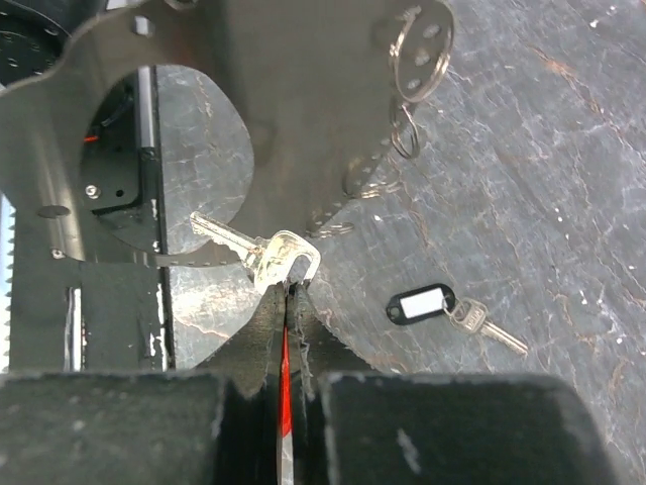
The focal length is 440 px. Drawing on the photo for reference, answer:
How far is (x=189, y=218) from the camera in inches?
13.01

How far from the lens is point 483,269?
1.041 ft

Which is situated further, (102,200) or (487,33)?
(487,33)

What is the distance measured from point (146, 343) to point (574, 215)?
322mm

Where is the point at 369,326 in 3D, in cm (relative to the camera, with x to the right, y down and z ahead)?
(3.2, 5.8, 30.5)

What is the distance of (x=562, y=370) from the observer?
29.6 centimetres

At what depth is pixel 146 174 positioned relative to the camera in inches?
13.41

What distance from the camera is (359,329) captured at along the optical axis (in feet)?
1.00

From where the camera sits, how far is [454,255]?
321mm

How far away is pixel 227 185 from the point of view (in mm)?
339

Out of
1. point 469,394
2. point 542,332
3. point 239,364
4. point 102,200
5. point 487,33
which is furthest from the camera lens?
point 487,33

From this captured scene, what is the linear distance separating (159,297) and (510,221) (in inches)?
10.30

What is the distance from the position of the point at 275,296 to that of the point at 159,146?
0.883 ft

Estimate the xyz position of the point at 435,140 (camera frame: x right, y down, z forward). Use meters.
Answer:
(0.088, -0.080, 0.349)

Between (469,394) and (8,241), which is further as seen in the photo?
(8,241)

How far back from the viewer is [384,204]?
33.3 cm

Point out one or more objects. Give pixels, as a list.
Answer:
- keyring (420, 303)
- silver key (254, 248)

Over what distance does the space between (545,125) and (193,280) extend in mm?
296
